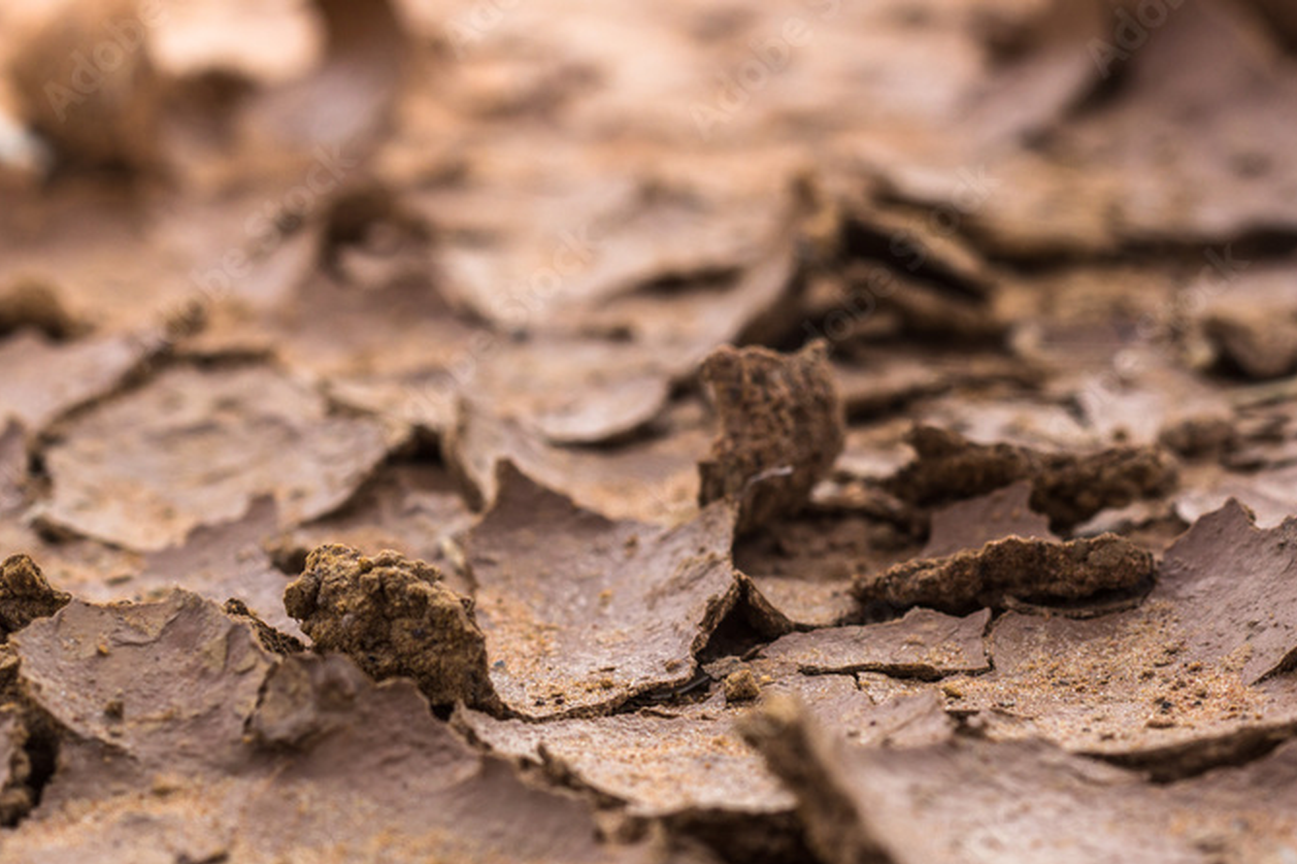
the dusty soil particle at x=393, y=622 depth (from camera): 7 inches.
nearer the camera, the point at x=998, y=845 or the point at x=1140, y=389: The point at x=998, y=845.
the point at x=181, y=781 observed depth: 7 inches.
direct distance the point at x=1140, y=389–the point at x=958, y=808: 3 inches.
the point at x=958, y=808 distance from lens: 6 inches.
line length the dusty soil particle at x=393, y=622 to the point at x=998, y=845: 2 inches.
